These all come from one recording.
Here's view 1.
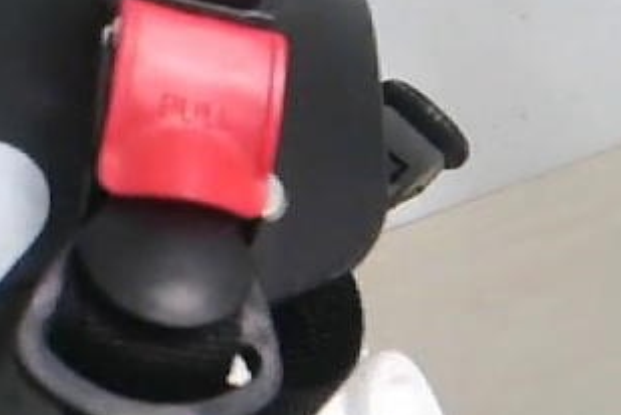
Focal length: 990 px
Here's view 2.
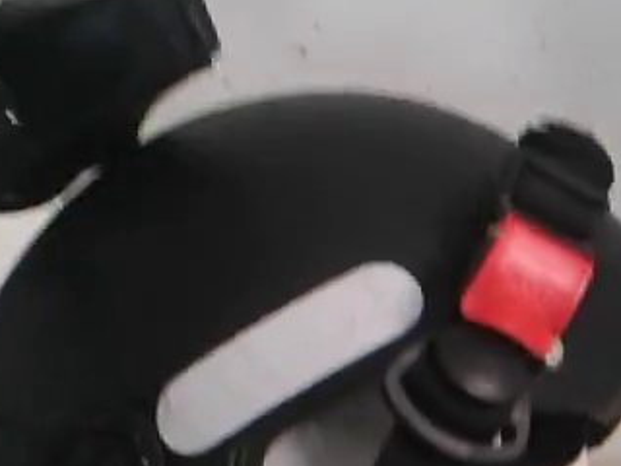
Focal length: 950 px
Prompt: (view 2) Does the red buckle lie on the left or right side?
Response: right

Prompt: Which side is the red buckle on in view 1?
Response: left

